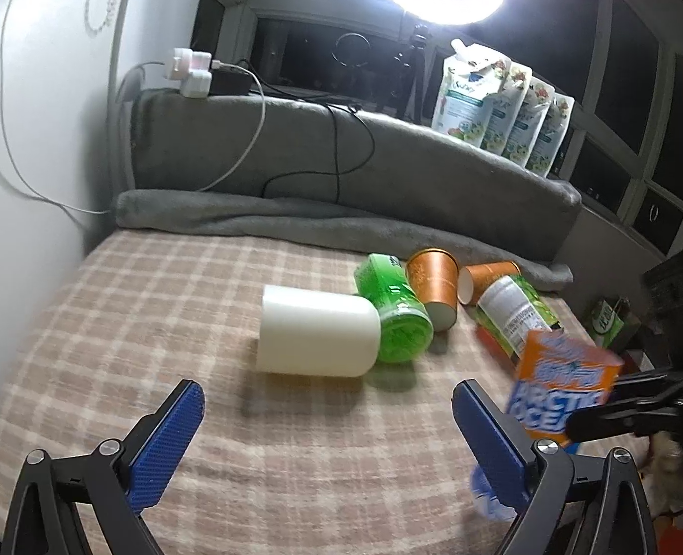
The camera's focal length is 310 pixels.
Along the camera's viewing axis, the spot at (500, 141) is 53.4 cm out.
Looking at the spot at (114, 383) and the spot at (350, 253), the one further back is the spot at (350, 253).
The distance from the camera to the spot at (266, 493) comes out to 16.5 cm.
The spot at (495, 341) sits 36.3 cm from the camera.
